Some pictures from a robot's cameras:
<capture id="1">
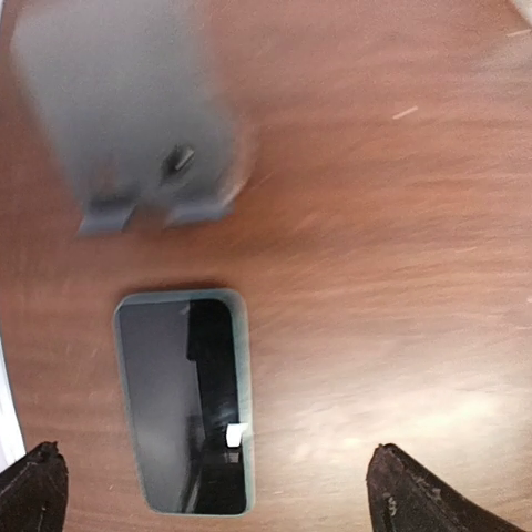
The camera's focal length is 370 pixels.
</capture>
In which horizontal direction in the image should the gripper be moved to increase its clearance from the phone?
Right.
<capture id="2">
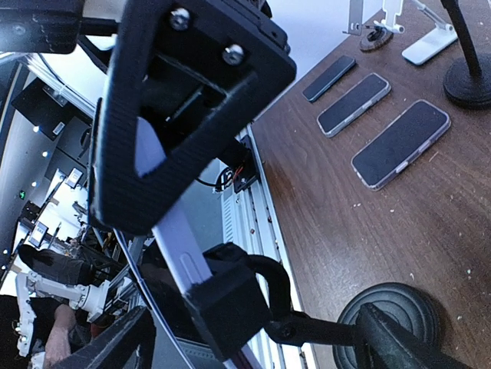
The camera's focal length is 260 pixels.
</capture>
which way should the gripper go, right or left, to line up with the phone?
Right.
